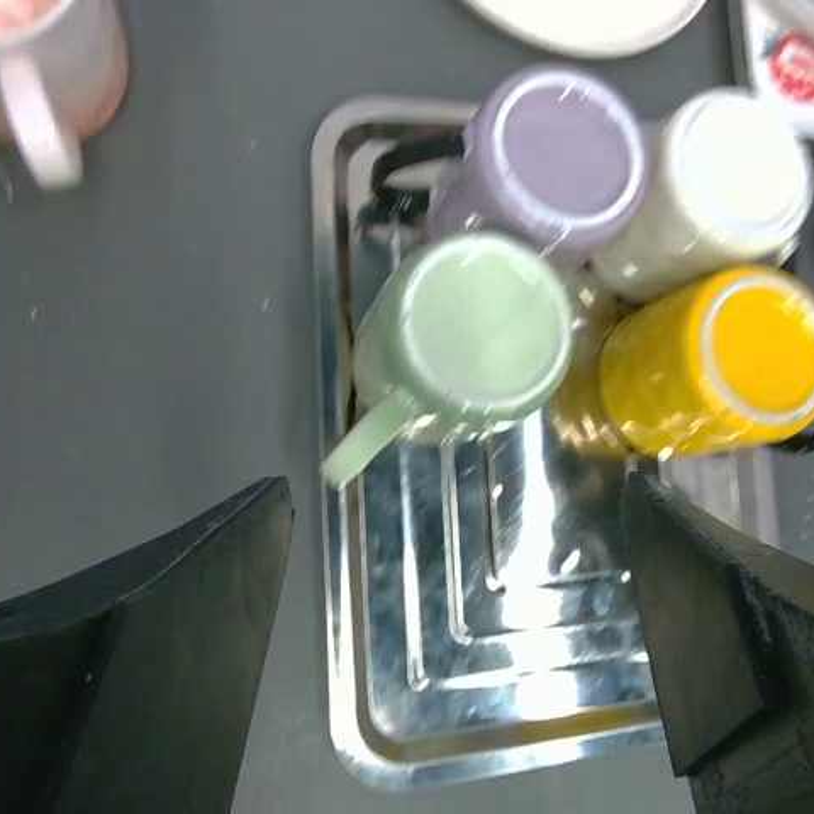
Operator: Find: distance between gripper tips and the purple mug. Answer in a sentence.
Robot: I estimate 7.3 inches.
Operator: Distance of the steel tray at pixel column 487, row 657 from the gripper fingertips? Tell me briefly.
Robot: Around 8.8 inches to the steel tray.
